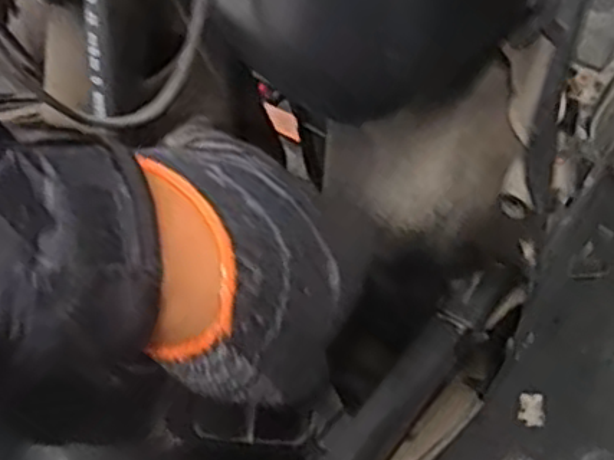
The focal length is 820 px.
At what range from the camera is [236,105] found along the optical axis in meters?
0.408

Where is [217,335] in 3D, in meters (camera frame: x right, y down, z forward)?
(-0.026, 0.032, 0.251)

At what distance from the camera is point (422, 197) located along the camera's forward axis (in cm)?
35.6

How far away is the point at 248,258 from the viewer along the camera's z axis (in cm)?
25.2

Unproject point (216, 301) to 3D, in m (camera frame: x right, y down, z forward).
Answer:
(-0.026, 0.022, 0.247)

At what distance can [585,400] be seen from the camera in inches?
36.58

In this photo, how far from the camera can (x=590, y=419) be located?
36.08 inches

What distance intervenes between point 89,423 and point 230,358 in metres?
0.097

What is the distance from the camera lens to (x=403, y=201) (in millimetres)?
362

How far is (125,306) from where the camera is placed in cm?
22.0

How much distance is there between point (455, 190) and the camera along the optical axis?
13.48 inches

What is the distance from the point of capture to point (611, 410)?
0.911 meters

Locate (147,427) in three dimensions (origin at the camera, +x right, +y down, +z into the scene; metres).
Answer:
(-0.063, 0.080, 0.333)
